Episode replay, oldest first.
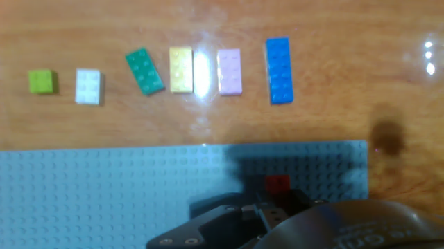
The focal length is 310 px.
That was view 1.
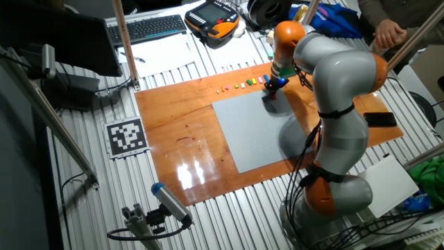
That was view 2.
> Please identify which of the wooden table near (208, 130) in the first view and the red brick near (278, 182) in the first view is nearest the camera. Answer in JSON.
{"value": "red brick"}
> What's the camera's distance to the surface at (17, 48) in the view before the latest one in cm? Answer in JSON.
{"value_cm": 23.2}
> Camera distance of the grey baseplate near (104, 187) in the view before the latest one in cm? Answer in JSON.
{"value_cm": 23.3}
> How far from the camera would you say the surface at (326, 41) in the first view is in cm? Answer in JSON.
{"value_cm": 24.1}
